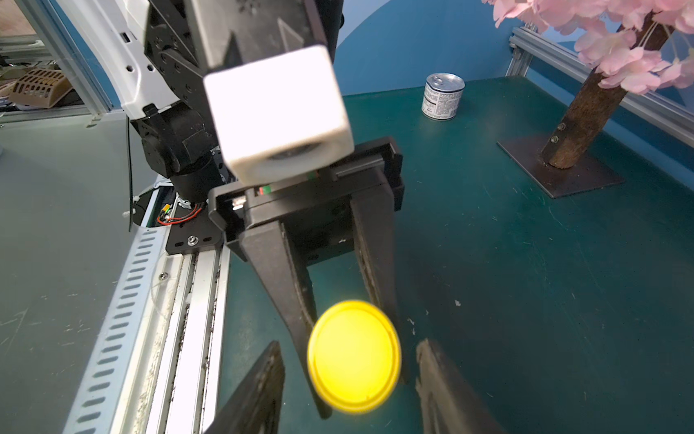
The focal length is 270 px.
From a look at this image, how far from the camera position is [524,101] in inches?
25.26

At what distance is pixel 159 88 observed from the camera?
294 millimetres

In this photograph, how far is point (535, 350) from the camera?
297mm

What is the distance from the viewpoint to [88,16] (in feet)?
0.772

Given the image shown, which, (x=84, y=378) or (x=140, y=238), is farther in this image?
(x=140, y=238)

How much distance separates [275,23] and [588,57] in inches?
12.24

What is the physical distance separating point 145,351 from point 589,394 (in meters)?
0.444

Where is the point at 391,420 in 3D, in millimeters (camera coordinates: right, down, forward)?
(41, 171, 258)

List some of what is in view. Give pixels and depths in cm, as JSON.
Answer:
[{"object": "yellow lid", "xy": [353, 355], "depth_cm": 9.8}]

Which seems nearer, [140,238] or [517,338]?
[517,338]

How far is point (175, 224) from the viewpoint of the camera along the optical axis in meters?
0.392

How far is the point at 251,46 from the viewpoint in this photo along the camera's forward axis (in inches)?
2.46

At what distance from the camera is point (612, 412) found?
0.864ft

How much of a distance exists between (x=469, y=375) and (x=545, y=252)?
20.0 centimetres

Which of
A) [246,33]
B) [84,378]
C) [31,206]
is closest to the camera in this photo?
[246,33]

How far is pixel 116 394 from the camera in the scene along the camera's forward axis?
0.879 feet

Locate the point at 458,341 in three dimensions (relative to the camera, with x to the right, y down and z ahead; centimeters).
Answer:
(12.0, 12.3, 30.1)

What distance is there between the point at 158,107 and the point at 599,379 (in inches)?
20.98
